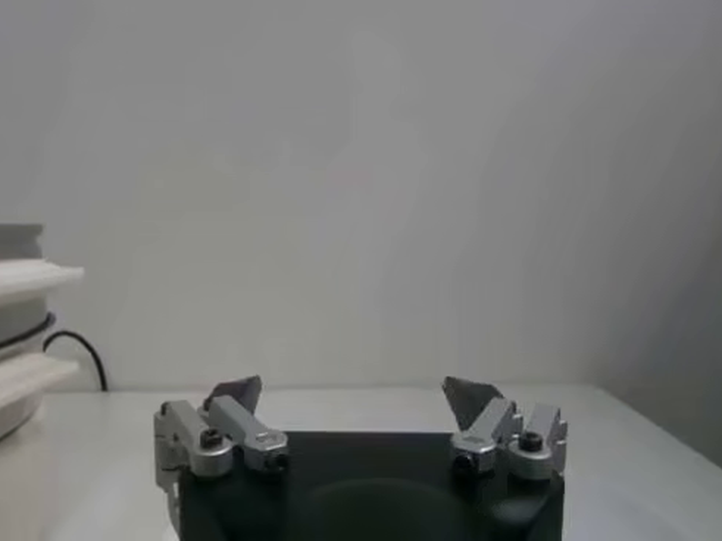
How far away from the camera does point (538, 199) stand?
2.026 ft

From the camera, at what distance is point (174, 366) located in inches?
24.79

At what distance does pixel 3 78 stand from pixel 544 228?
0.712 m

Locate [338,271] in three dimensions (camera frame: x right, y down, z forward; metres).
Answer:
(-0.029, 0.001, 0.618)

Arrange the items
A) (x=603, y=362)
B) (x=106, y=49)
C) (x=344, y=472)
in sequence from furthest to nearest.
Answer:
(x=603, y=362) → (x=106, y=49) → (x=344, y=472)

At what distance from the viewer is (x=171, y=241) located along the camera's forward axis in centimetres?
60.4

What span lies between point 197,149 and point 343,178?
18.6 centimetres

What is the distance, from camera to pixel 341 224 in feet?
1.995

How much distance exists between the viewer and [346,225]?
1.997 ft

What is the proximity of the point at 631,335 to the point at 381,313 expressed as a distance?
32.8 cm

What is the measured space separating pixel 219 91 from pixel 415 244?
309 mm

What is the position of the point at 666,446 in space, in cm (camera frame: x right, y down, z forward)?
(29.0, 16.7, 47.3)

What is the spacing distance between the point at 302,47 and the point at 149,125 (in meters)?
0.213

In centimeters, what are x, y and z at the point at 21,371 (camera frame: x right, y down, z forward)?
(-20.5, 6.1, 27.5)

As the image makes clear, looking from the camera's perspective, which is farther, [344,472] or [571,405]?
[571,405]

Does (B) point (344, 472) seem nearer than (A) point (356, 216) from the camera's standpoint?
Yes

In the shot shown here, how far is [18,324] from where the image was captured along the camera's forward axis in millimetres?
294

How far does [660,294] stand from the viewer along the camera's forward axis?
2.102ft

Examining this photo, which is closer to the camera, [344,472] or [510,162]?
[344,472]

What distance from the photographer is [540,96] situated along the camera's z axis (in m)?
0.601

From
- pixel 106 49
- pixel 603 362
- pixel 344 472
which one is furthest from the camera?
pixel 603 362

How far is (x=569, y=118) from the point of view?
0.606m

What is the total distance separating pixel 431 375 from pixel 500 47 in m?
0.418
